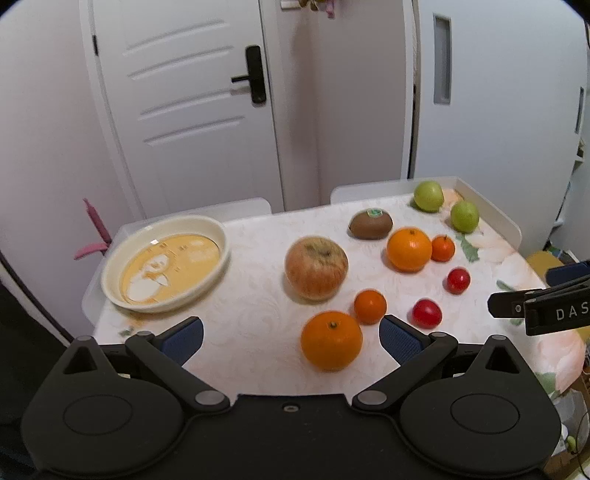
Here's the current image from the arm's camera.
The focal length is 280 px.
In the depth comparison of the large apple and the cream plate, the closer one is the large apple.
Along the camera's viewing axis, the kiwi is 37.9 cm out.
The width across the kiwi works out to 4.7 cm.
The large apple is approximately 6.9 cm in width.
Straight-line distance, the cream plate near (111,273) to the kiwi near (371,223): 38.6 cm.
